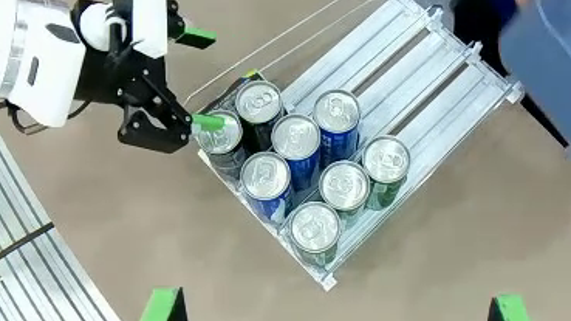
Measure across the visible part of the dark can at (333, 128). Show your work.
True span: about 4.1 cm
Edges: (319, 128), (358, 128)
Span in pixels = 358 - 319 = 39 px
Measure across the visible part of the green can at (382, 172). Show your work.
True span: about 4.2 cm
Edges: (367, 172), (407, 172)
Span in pixels = 407 - 367 = 40 px
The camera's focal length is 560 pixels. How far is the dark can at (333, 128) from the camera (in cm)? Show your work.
Distance = focal length * true span / span in pixels = 560 * 4.1 / 39 = 58.9 cm
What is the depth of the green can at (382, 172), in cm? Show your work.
Distance = focal length * true span / span in pixels = 560 * 4.2 / 40 = 58.8 cm
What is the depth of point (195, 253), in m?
0.687
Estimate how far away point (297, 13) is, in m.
0.799
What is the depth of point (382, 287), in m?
0.672
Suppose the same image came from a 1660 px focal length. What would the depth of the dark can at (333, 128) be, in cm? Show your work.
Distance = focal length * true span / span in pixels = 1660 * 4.1 / 39 = 174.5 cm
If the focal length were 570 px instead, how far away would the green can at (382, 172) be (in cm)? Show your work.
Distance = focal length * true span / span in pixels = 570 * 4.2 / 40 = 59.9 cm
